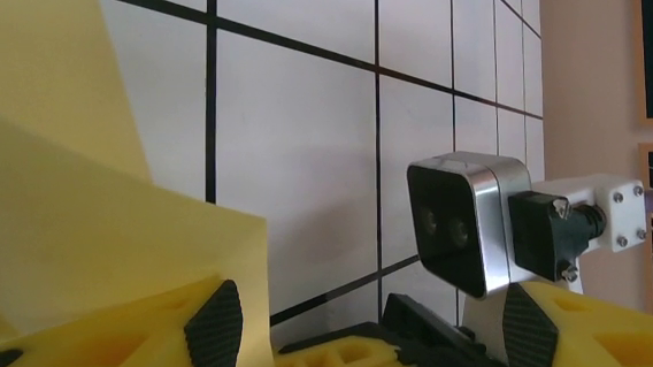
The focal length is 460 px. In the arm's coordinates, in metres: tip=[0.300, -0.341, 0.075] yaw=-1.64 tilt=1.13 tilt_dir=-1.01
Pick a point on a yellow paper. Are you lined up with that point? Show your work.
Yellow paper: pixel (62, 88)
Where the gripper would land if it went straight down: (171, 270)
Offset right in the picture ≈ -0.031 m
Offset up in the picture ≈ 0.047 m
Picture right, in the arm's axes = (cos(yaw), sin(yaw)) = (cos(-1.64), sin(-1.64)) = (-0.069, -0.998)
Picture up, in the arm's axes = (-sin(yaw), cos(yaw)) = (0.998, -0.069)
Move = offset right · picture right + offset up · picture up = -0.031 · (-0.069, -0.998) + 0.047 · (0.998, -0.069) = (0.049, 0.028) m
Goal = tip + move = (0.300, -0.341) + (0.049, 0.028) = (0.349, -0.313) m
Distance to move = √(0.049² + 0.028²) = 0.056 m
Lined up (within 0.02 m)? 0.056 ≥ 0.02, so no
